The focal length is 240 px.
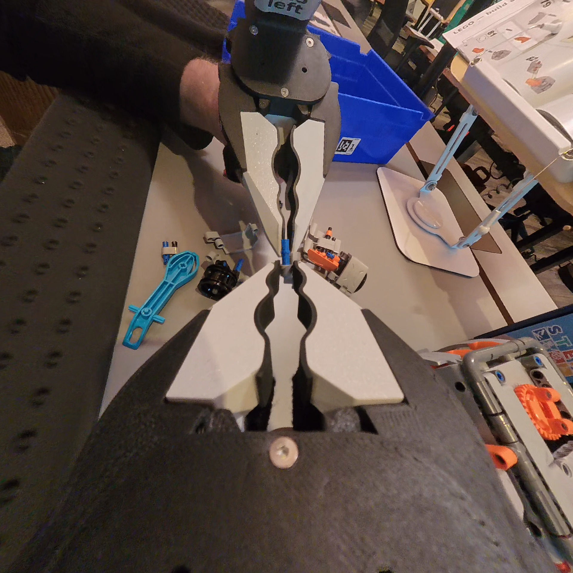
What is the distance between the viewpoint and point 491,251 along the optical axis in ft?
1.511

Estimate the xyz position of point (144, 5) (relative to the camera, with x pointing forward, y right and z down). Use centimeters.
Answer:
(38.6, -22.8, -45.1)

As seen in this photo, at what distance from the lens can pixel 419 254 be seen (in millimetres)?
370

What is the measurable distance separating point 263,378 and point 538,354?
205mm

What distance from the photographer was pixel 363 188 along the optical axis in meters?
0.413

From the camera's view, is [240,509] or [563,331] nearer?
[240,509]

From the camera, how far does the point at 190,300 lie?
21.9 cm

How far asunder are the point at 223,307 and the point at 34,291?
16.3cm

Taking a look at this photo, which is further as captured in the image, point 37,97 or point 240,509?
point 37,97

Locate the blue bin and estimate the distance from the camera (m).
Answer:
(372,102), 0.331 m

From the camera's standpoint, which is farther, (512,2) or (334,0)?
(334,0)

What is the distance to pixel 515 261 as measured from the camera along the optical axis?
1.553 feet

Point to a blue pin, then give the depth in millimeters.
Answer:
[284,248], 172 millimeters

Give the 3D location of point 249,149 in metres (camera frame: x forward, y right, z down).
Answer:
(0.167, -0.026, -0.096)

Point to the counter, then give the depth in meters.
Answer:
(403, 294), 0.319 meters

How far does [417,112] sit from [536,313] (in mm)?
388

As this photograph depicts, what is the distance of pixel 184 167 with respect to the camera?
0.294 metres

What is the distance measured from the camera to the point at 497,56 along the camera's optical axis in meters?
0.320

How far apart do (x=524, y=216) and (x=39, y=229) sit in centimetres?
296.5

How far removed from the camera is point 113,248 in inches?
7.91
